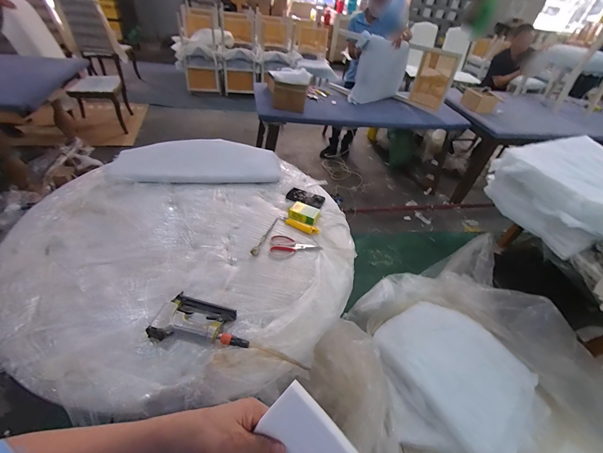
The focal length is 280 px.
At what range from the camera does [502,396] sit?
1085 mm

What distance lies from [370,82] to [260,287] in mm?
2107

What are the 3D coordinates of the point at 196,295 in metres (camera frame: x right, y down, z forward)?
(-0.313, 0.207, 0.830)

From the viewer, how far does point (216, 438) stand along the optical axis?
0.343 m

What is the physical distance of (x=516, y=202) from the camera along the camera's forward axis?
138.1 cm

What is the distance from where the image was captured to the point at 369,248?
7.003 feet

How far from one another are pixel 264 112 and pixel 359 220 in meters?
1.132

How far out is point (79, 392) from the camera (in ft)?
2.078

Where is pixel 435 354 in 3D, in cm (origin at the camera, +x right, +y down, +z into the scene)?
(57.0, 54.7, 118.8)

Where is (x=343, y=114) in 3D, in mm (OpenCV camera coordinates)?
(349, -936, 2328)

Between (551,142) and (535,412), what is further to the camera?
(551,142)

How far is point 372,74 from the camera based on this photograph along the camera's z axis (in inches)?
88.79

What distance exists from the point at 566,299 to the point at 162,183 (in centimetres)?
236.5

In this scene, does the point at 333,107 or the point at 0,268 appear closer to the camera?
the point at 0,268

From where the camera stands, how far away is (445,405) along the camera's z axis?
108.1 cm

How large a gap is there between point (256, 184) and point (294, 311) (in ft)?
2.157

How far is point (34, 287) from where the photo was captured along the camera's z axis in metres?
0.780

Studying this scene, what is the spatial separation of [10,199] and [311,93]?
2309 millimetres

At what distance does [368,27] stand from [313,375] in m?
2.685

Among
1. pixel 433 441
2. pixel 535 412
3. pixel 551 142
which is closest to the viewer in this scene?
pixel 433 441

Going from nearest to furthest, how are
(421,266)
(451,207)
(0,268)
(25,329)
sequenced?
(25,329) → (0,268) → (421,266) → (451,207)

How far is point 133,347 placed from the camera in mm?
698

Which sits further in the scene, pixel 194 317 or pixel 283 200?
pixel 283 200
